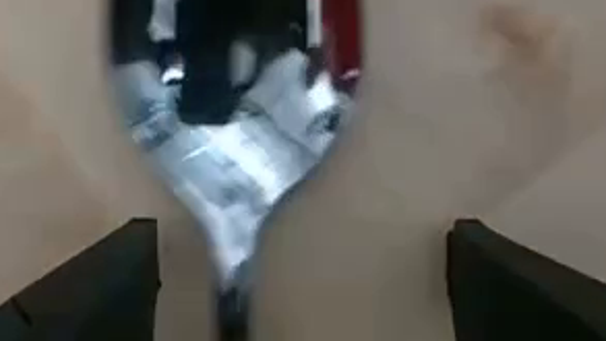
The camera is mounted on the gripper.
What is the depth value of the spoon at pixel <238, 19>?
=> Around 10.0cm.
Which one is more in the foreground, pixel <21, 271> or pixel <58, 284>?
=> Pixel <58, 284> is closer.
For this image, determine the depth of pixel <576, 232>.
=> Roughly 11.3cm from the viewpoint.
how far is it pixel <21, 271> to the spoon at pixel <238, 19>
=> roughly 5.8cm
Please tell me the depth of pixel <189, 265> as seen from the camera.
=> Its depth is about 11.4cm.
